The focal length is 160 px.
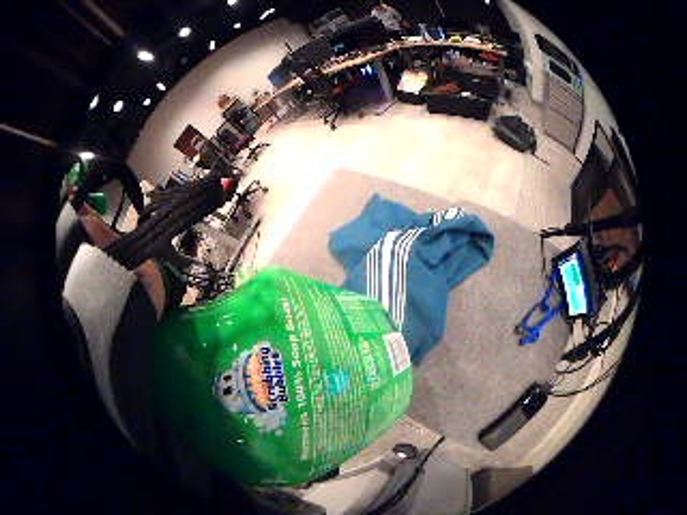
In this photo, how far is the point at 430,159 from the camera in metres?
1.008

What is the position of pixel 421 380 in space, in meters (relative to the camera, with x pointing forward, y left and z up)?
(0.216, -0.129, -0.234)

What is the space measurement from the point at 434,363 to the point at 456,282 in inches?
5.90

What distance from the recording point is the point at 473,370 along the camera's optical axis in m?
0.186

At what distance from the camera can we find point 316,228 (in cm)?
42.6

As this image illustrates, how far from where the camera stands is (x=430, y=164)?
995 millimetres

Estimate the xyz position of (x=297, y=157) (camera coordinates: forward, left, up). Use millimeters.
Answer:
(1766, 623, 1103)

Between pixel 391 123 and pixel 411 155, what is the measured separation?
0.640 metres

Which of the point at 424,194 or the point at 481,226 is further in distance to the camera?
the point at 424,194

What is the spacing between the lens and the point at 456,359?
209 mm

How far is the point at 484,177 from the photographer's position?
797mm

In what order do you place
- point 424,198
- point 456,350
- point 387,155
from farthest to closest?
point 387,155 > point 424,198 > point 456,350

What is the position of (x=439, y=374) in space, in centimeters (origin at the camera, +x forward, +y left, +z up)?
(20.9, -15.7, -22.0)

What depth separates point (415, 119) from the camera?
1259 millimetres

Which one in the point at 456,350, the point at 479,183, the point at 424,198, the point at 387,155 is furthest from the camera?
the point at 387,155

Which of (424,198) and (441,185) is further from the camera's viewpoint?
(441,185)

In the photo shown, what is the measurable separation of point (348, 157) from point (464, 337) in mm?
1526

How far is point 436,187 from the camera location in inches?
35.86

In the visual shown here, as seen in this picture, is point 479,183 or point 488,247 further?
point 479,183

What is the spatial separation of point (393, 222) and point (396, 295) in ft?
0.474

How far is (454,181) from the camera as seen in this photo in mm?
876

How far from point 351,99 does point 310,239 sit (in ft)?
9.049

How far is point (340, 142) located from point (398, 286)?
1.786 meters
